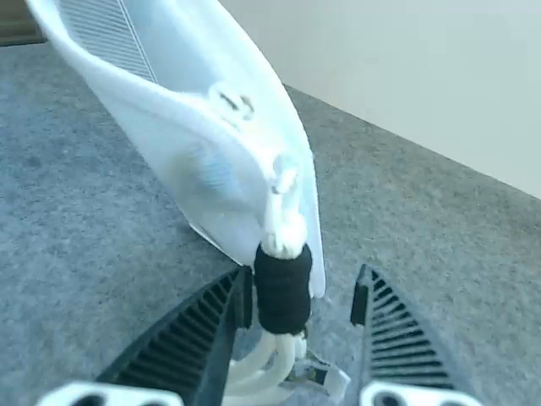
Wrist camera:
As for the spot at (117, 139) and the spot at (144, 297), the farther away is the spot at (117, 139).
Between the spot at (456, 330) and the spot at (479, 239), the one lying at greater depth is the spot at (479, 239).
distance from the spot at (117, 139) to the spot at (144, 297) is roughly 196 mm
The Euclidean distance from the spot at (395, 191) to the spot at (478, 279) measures 114 mm.
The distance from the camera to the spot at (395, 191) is 384 mm.
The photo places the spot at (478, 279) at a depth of 309 mm.
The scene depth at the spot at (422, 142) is 476 mm.
